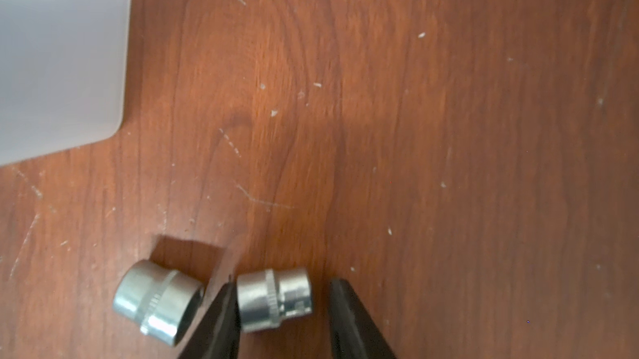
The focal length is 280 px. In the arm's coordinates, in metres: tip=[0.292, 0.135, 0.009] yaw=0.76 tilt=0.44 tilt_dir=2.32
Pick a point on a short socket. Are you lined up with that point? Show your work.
Short socket: pixel (156, 297)
Going straight down, the gripper lands at: (288, 299)
Gap right in the picture: about -0.039 m
Gap up in the picture: about 0.007 m
Picture right, in the arm's axes = (cos(yaw), sin(yaw)) = (cos(0.76), sin(0.76)) = (0.725, 0.689)
Picture up, in the arm's axes = (-sin(yaw), cos(yaw)) = (-0.689, 0.725)
Move = gap right * picture right + gap up * picture up = -0.039 * (0.725, 0.689) + 0.007 * (-0.689, 0.725) = (-0.033, -0.022) m
Target = tip + move = (0.292, 0.135) + (-0.033, -0.022) = (0.259, 0.113) m
Length of the move = sqrt((-0.033)^2 + (-0.022)^2) = 0.040 m
Lined up (within 0.02 m)? 0.040 >= 0.02, so no
